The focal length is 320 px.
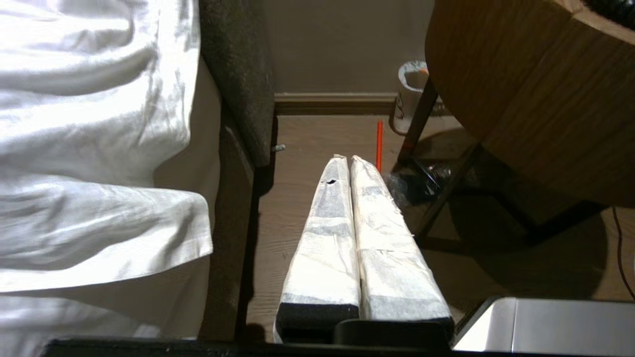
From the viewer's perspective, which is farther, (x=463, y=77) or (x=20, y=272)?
(x=463, y=77)

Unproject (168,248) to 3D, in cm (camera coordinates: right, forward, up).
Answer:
(-10.8, 23.2, -4.7)

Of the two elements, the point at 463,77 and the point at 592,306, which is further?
the point at 592,306

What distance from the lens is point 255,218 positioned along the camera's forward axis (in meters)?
0.824

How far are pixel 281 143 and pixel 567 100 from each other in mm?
750

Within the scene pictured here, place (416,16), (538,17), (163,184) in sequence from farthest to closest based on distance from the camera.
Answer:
(416,16)
(163,184)
(538,17)

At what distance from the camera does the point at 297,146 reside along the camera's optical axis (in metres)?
0.931

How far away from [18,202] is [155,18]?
197 millimetres

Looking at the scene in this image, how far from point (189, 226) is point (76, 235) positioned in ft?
0.242

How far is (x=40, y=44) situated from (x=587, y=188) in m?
0.458

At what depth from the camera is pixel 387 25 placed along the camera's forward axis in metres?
0.710

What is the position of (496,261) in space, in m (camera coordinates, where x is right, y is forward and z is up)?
(0.419, 0.747, -0.185)

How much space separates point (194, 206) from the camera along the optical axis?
0.828ft

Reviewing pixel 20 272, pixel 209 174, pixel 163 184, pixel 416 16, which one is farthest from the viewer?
pixel 416 16

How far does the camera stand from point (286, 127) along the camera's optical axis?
964mm

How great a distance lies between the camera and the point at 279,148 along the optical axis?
3.024 feet

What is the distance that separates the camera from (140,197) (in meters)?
0.219

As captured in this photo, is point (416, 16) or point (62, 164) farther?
point (416, 16)

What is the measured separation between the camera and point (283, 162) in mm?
902

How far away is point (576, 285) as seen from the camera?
718 millimetres

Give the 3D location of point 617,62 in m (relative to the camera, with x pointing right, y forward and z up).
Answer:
(0.201, 0.213, 0.081)

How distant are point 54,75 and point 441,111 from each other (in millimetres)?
905

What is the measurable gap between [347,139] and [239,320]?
1.820ft
